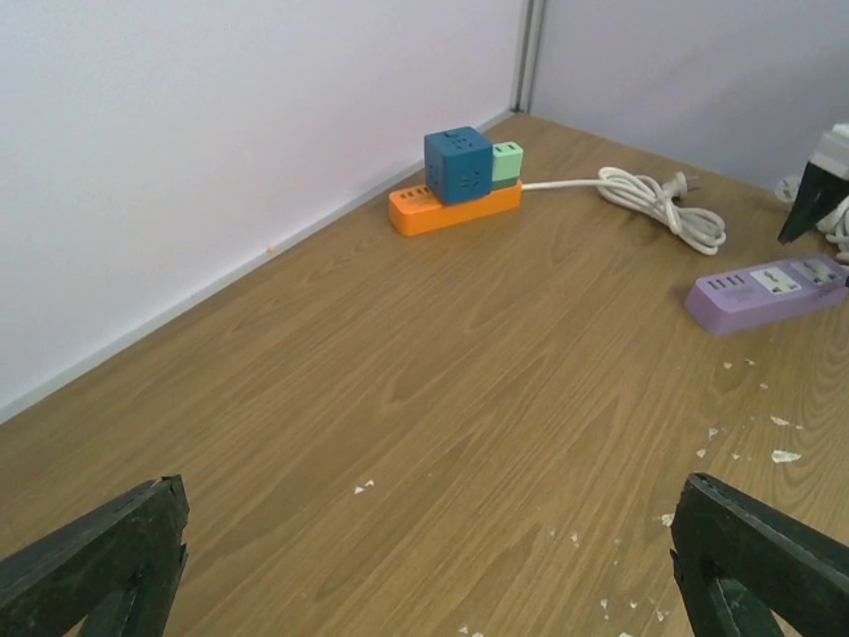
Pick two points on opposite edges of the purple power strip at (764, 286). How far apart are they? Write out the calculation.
Physical span ≈ 5.6 cm
Opposite edges: (760, 266), (772, 321)
Apparent span = √((772 - 760)² + (321 - 266)²) = 56 px
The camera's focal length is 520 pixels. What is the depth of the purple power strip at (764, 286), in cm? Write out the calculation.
Distance = focal length · physical span / apparent span = 520 · 5.6 / 56 = 52.0 cm
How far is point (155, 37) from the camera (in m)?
0.393
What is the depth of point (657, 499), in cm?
36.8
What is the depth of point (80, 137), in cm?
38.5
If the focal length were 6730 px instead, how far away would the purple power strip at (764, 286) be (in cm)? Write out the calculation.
Distance = focal length · physical span / apparent span = 6730 · 5.6 / 56 = 673.0 cm
